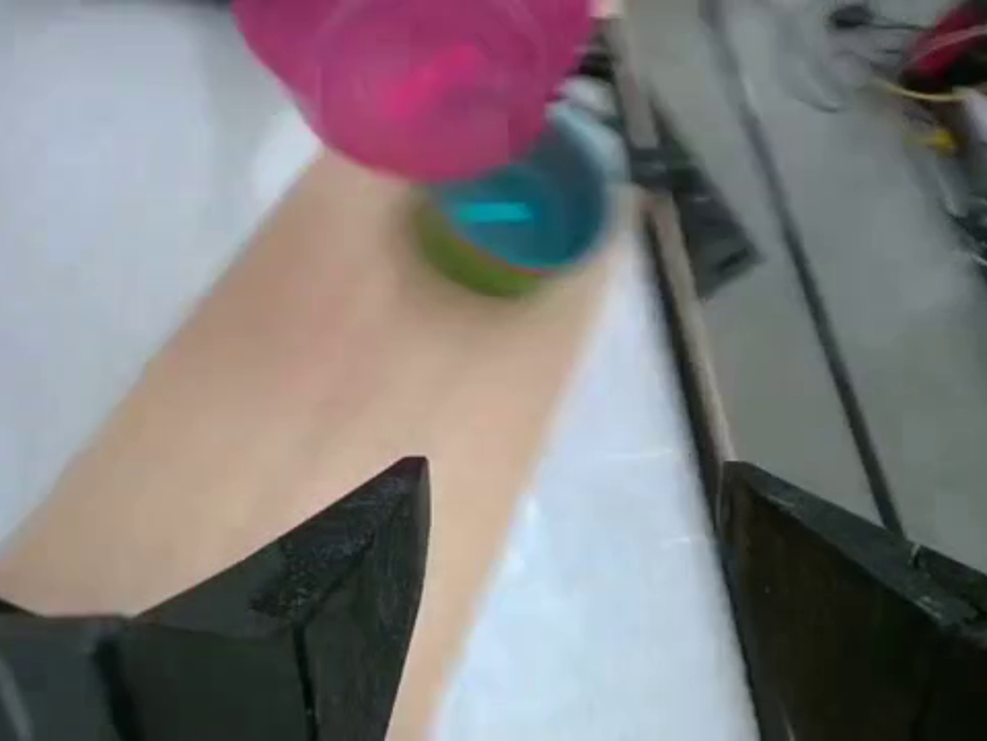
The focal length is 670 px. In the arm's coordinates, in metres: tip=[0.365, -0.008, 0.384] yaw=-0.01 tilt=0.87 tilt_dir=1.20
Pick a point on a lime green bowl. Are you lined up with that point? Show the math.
Lime green bowl: pixel (465, 260)
Spot straight below the gripper: (303, 637)
Error right in the image ≈ 0.045 m
Error up in the image ≈ 0.192 m
Image right, in the arm's axes = (cos(yaw), sin(yaw)) = (cos(-0.01), sin(-0.01)) = (1.000, -0.010)
Image up, in the arm's axes = (-sin(yaw), cos(yaw)) = (0.010, 1.000)
Move = error right × image right + error up × image up = 0.045 × (1.000, -0.010) + 0.192 × (0.010, 1.000) = (0.047, 0.192) m
Goal = tip + move = (0.365, -0.008) + (0.047, 0.192) = (0.412, 0.184) m
Distance to move = √(0.047² + 0.192²) = 0.198 m
Lined up (within 0.02 m)? 0.198 ≥ 0.02, so no
